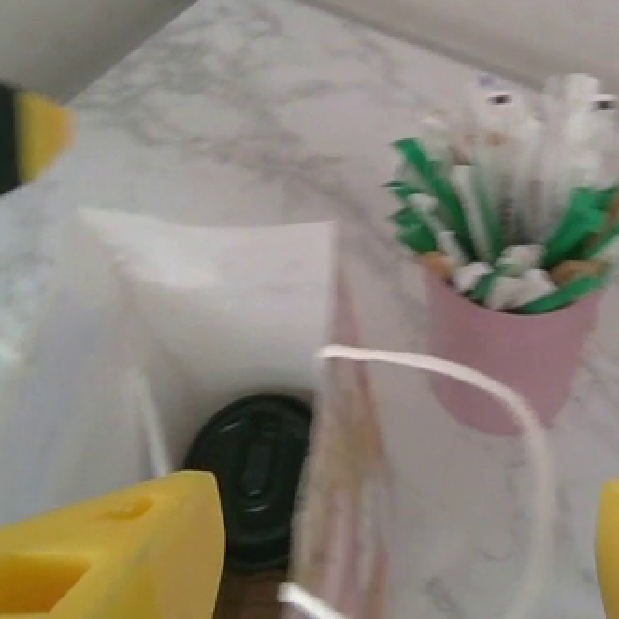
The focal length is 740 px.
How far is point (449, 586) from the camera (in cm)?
45.8
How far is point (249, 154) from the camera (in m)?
0.692
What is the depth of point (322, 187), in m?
0.663
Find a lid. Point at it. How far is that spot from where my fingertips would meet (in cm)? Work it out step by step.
Where the fingertips would meet: at (409, 508), depth ≈ 9.3 cm
Lid: at (253, 442), depth ≈ 38.7 cm
Forward = object depth - fingertip depth = 38.7 - 9.3 = 29.4 cm
Right of the fingertips ≈ -8.0 cm
Down from the fingertips ≈ 7.7 cm
Total distance = sqrt(forward^2 + right^2 + down^2) = sqrt(29.4^2 + (-8.0)^2 + 7.7^2) = 31.4 cm
